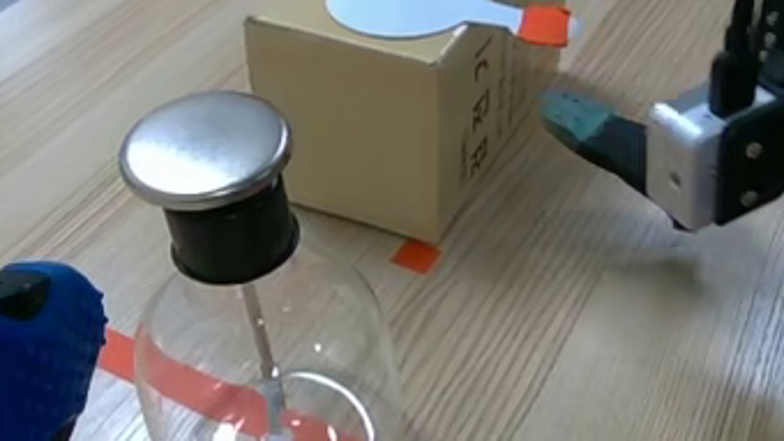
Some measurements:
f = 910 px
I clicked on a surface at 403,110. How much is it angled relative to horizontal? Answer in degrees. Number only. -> 85
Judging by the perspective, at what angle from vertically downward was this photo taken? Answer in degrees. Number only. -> 48
